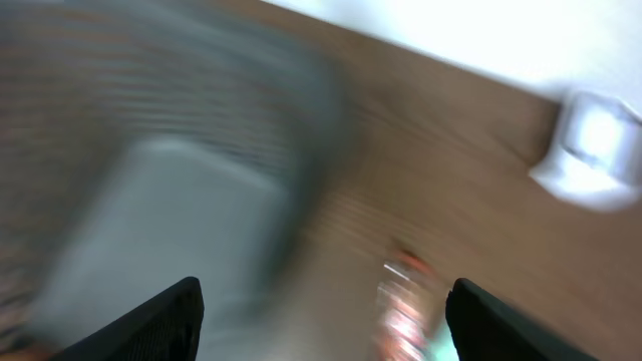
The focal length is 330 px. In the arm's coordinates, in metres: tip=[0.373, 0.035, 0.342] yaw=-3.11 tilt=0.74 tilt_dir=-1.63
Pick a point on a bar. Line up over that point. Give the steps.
Bar: pixel (407, 301)
Where the gripper would land: (300, 278)
Offset right in the picture ≈ 0.144 m
Offset up in the picture ≈ -0.028 m
Picture right, in the arm's axes = (cos(yaw), sin(yaw)) = (cos(-3.11), sin(-3.11)) = (-1.000, -0.032)
Picture up, in the arm's axes = (-sin(yaw), cos(yaw)) = (0.032, -1.000)
Move = offset right × picture right + offset up × picture up = 0.144 × (-1.000, -0.032) + (-0.028) × (0.032, -1.000) = (-0.145, 0.023) m
Target = tip + move = (0.373, 0.035) + (-0.145, 0.023) = (0.228, 0.058) m
Length of the move = √((-0.145)² + 0.023²) = 0.147 m
Lined up before moving (within 0.02 m)? 0.147 ≥ 0.02, so no
